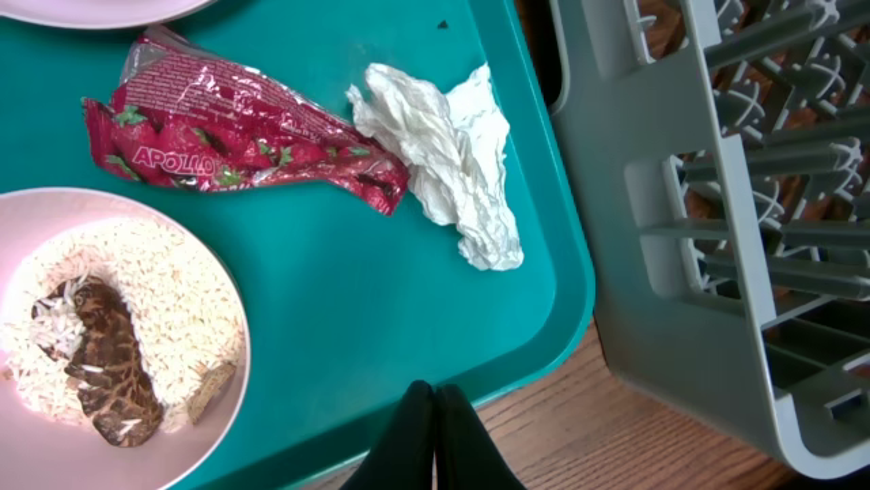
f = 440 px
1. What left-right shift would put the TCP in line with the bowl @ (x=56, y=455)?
Left by 15.1 cm.
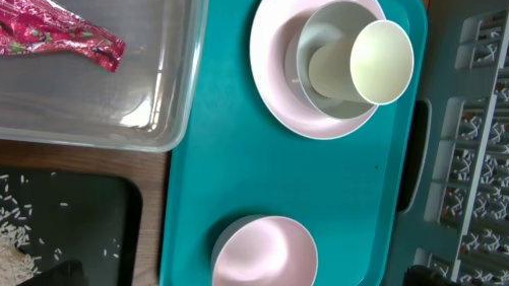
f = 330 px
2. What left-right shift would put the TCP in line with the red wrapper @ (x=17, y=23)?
Left by 17.2 cm.
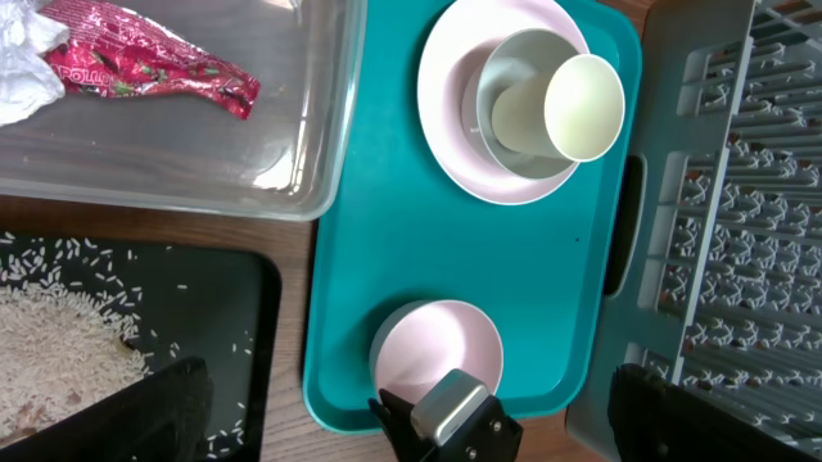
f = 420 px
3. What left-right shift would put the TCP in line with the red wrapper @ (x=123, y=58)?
Left by 17.1 cm.
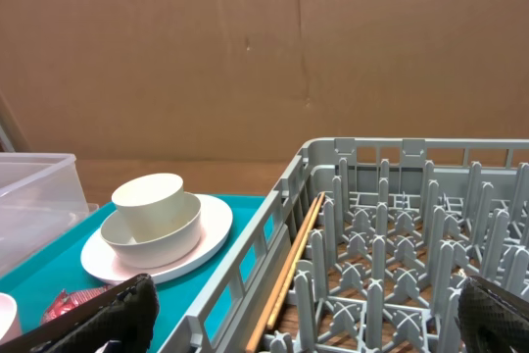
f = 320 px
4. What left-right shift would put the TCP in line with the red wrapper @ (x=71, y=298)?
Left by 23.5 cm.
